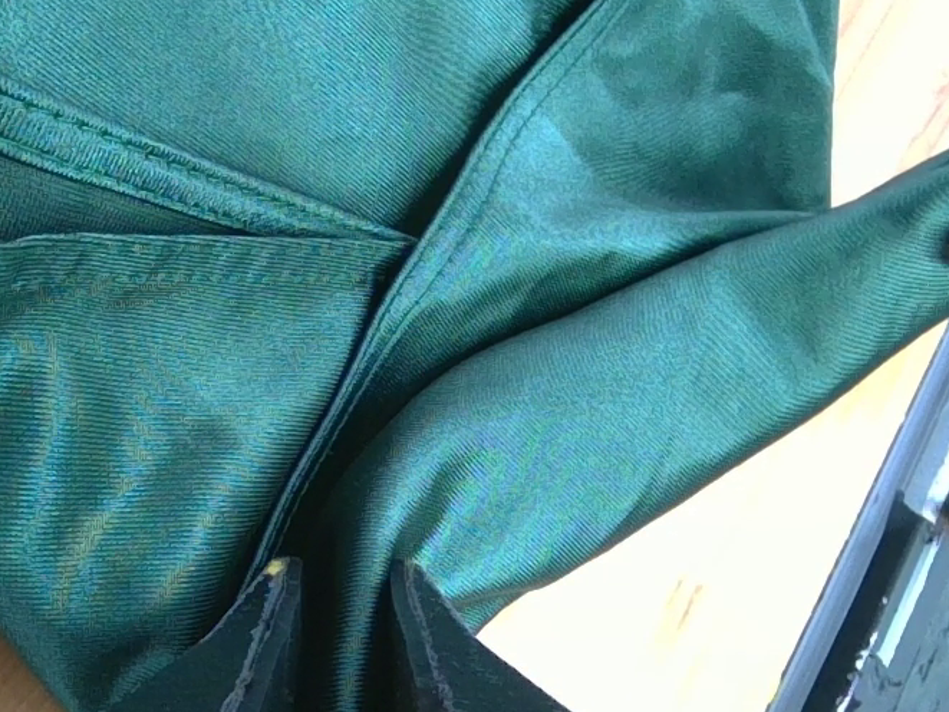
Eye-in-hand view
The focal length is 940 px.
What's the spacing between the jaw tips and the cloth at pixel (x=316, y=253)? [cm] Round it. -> Distance is 5 cm.
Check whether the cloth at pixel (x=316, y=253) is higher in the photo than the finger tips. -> Yes.
